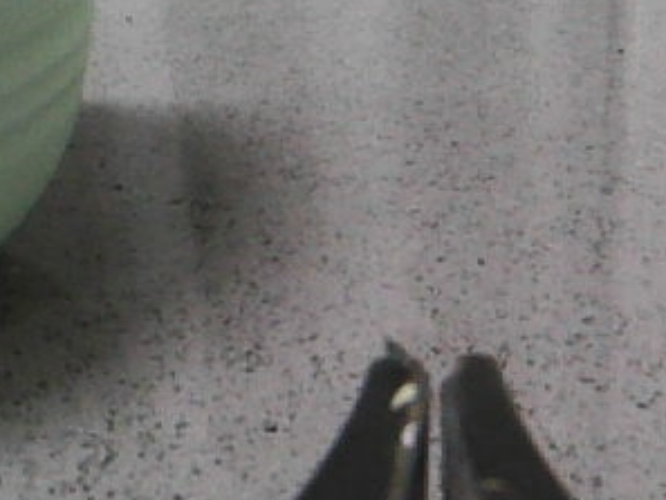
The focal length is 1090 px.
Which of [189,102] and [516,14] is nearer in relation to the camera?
[189,102]

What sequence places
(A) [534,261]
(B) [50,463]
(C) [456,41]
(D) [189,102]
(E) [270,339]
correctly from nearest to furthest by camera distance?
(B) [50,463], (E) [270,339], (A) [534,261], (D) [189,102], (C) [456,41]

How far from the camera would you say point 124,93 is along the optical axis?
1.415 ft

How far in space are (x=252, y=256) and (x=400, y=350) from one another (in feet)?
0.207

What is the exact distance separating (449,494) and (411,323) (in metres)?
0.189

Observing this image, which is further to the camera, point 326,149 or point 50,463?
point 326,149

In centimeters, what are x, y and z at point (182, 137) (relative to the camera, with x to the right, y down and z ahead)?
(-5.3, -4.0, 39.2)

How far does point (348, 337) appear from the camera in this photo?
27.8 centimetres

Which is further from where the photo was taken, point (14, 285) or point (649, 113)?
point (649, 113)

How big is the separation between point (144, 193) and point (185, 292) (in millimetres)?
63

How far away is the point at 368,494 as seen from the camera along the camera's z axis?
0.088 meters

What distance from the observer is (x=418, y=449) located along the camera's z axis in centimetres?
9.5

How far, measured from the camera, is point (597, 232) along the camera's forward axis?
314 millimetres

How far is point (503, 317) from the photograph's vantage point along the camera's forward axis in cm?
28.1

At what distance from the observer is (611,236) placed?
1.021ft

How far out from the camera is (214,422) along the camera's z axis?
0.254 metres

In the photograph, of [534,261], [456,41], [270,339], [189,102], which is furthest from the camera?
[456,41]

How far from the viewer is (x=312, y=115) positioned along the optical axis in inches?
15.85

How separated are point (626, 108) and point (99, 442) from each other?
0.228 m

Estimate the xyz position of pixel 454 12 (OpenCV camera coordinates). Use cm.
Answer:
(5.6, -11.0, 49.7)

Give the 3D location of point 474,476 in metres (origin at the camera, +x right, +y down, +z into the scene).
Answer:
(0.011, 0.018, 0.089)

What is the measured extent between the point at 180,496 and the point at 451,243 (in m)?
0.115

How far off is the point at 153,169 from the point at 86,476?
0.487 ft
